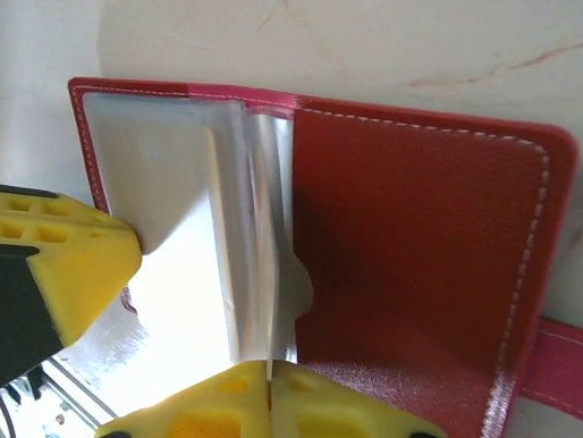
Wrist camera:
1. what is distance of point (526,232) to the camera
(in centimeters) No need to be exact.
approx. 9 cm
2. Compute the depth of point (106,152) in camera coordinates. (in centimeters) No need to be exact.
approx. 15 cm
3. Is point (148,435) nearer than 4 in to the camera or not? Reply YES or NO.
YES
